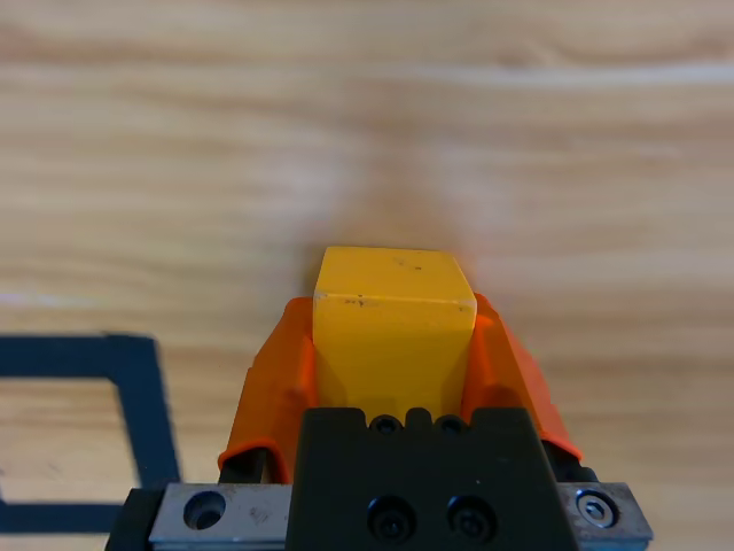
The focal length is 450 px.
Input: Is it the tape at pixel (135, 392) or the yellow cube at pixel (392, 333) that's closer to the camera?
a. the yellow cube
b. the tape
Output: a. the yellow cube
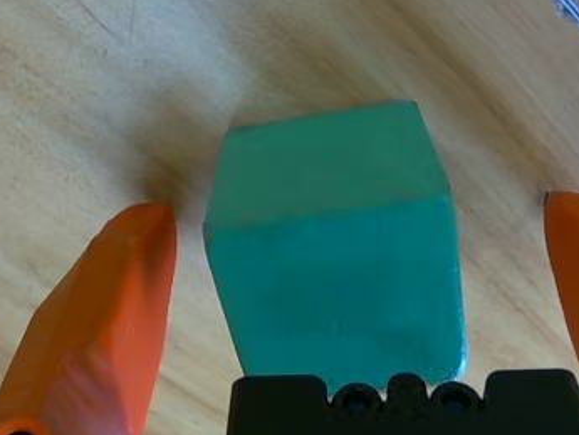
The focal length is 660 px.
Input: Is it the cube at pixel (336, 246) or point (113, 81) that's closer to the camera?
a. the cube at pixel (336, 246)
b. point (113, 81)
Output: a. the cube at pixel (336, 246)
